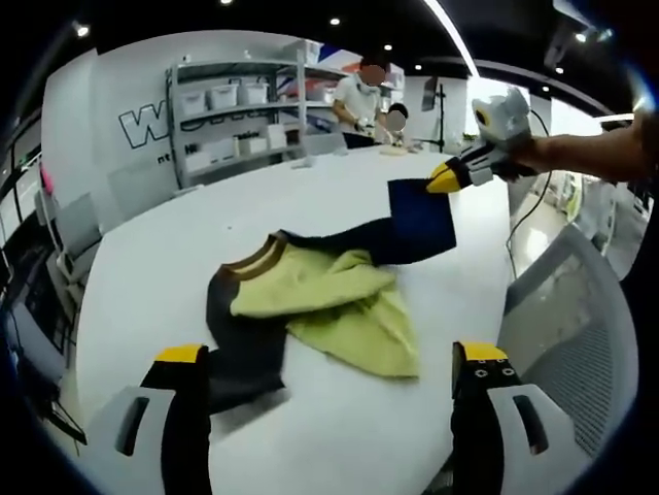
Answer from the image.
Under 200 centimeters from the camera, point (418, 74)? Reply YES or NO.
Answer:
NO
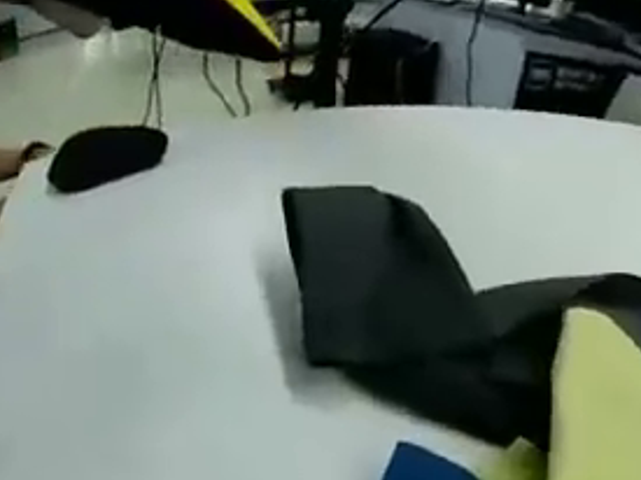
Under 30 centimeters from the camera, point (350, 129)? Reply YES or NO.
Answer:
NO
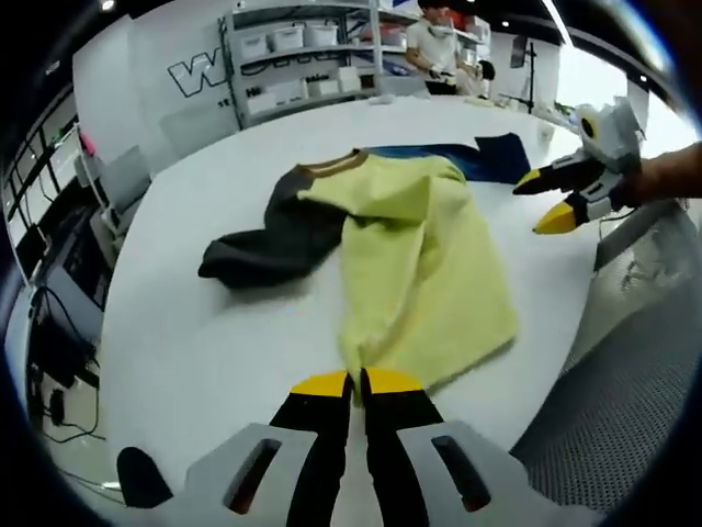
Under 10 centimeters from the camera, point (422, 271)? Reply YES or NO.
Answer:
NO
